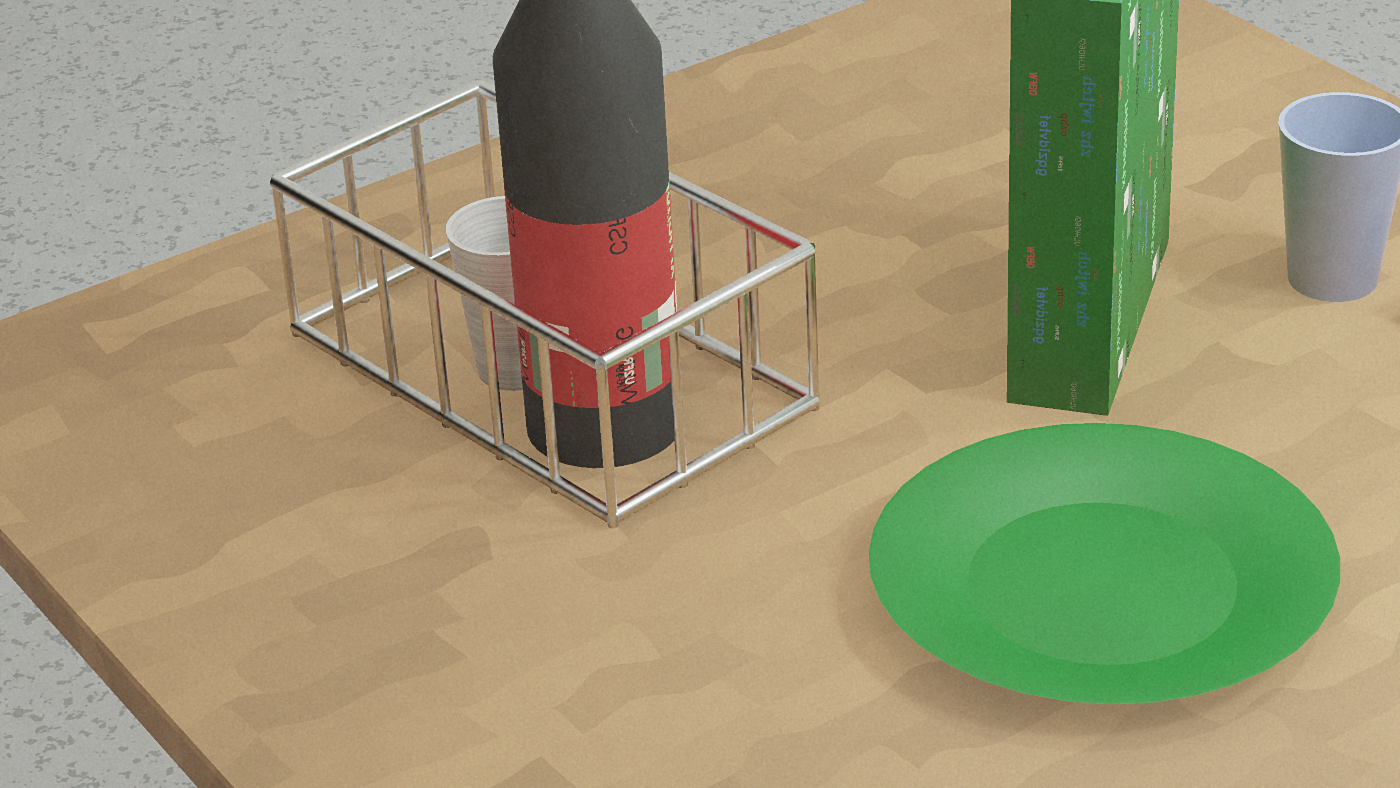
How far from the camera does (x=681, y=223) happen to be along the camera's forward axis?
1934 millimetres

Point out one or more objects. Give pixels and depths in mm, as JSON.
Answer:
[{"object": "plate", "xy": [1104, 563], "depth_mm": 1620}]

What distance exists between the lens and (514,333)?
176.0 centimetres

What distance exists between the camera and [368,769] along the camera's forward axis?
1.52 meters

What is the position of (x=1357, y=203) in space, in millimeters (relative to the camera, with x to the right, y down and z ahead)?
(373, -108, 1780)

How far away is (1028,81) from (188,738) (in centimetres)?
54.7

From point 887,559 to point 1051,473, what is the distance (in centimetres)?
12.3

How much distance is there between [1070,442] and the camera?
66.48 inches

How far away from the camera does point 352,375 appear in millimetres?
1808

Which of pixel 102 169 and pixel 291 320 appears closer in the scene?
pixel 291 320

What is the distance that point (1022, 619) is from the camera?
1.58m

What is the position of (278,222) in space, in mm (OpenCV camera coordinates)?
(-242, -99, 1802)

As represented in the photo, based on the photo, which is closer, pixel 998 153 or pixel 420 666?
pixel 420 666

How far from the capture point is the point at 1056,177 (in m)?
1.66

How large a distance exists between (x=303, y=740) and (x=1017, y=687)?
35.0 centimetres

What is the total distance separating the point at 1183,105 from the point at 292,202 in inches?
64.48

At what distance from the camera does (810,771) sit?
4.922ft
